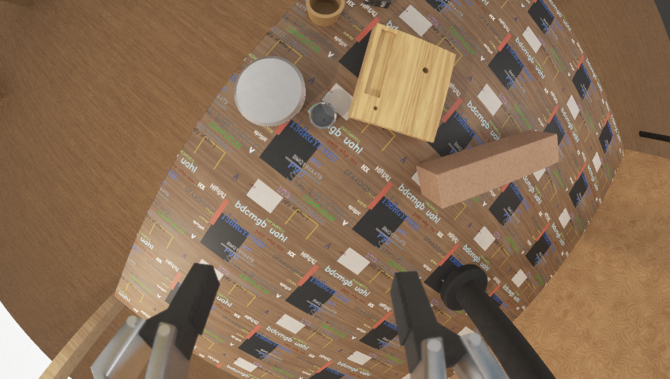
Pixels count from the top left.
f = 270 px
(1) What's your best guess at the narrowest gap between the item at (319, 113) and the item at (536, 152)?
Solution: around 13 cm
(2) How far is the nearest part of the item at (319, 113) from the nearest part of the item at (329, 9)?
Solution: around 10 cm
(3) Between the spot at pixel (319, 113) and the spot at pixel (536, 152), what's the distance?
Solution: around 30 cm
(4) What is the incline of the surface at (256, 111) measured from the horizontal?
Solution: around 0 deg
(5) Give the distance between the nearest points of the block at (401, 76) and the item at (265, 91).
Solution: around 6 cm
